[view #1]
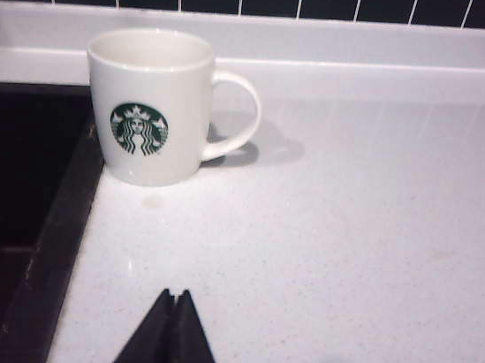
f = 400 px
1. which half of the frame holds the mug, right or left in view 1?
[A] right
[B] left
B
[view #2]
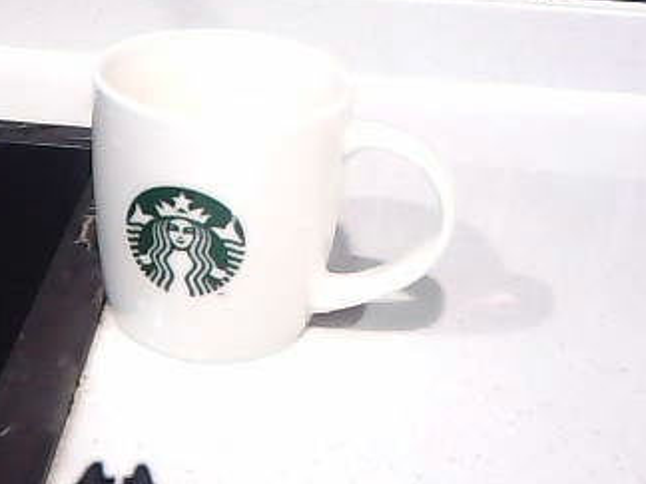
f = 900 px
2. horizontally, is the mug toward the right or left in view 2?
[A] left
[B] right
A
